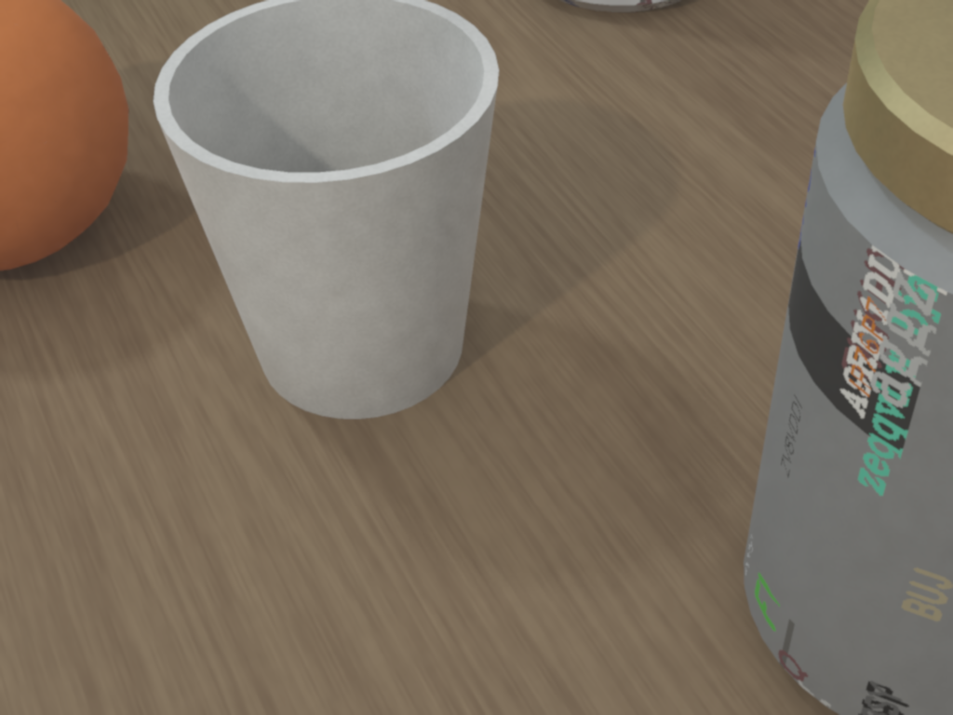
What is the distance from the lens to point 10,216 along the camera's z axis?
12.82 inches

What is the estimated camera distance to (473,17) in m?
0.445

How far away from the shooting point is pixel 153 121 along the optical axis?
0.409 m

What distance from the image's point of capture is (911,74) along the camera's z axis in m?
0.181

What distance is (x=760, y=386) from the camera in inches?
12.67

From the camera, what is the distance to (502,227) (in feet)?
1.205

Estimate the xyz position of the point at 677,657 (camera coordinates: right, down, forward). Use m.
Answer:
(0.040, 0.060, 0.270)

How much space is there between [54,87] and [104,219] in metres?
0.059

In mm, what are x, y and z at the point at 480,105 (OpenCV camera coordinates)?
(1, -51, 273)

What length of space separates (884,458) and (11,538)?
0.621 ft

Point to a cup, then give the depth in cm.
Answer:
[340,242], 27.0 cm

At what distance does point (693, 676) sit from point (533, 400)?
81 mm

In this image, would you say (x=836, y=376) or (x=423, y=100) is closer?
(x=836, y=376)

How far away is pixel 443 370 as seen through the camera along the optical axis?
32.2 cm

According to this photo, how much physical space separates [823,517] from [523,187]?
176mm

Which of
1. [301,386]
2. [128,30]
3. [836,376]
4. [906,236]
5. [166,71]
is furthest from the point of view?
[128,30]

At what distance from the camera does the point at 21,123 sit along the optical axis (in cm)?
31.8

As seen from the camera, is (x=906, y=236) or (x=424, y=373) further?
(x=424, y=373)
